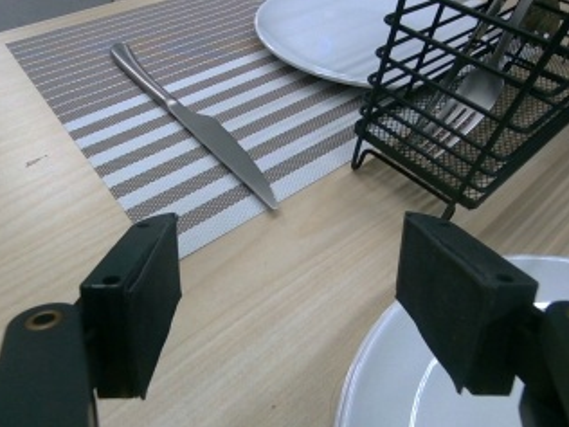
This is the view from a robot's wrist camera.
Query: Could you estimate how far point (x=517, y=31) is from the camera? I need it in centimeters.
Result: ~14.9 cm.
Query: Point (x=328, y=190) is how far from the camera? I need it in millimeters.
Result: ~240 mm.
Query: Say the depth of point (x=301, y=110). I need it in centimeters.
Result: ~29.1 cm.
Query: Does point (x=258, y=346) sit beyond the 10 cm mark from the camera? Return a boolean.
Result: True
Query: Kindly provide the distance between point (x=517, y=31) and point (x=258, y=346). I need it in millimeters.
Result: ~162 mm.
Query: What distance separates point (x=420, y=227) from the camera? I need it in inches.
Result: ~3.8 in.
